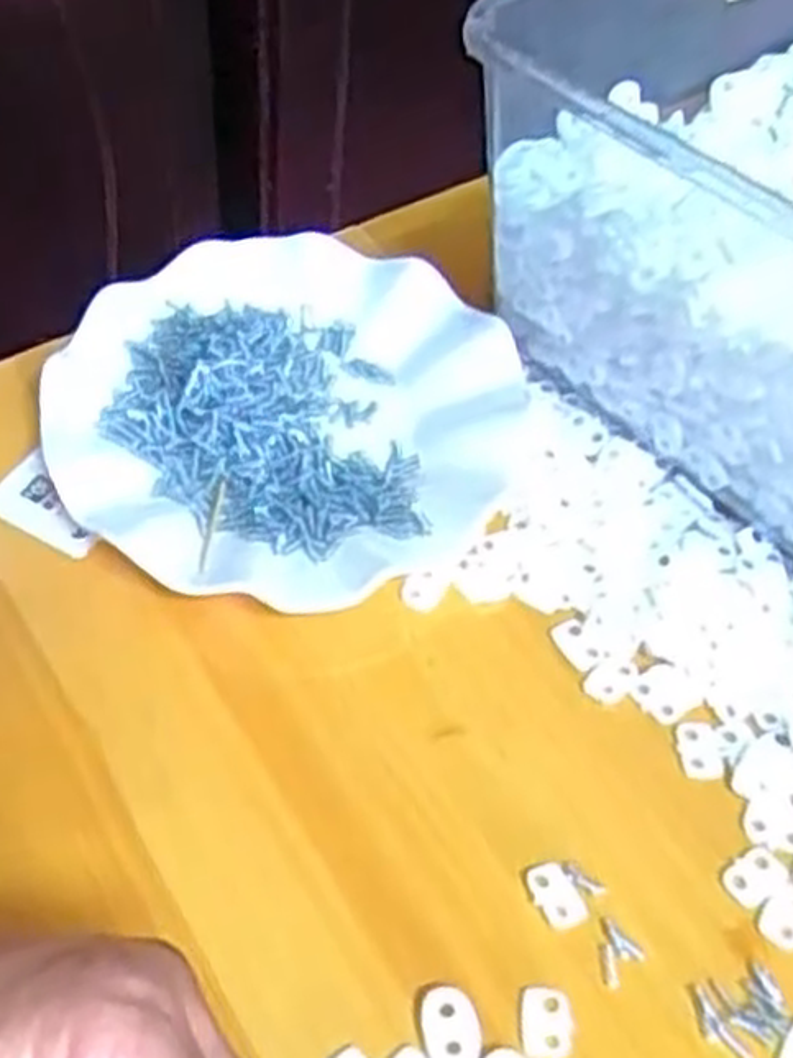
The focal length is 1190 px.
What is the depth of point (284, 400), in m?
0.457
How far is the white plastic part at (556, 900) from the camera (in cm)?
35.8
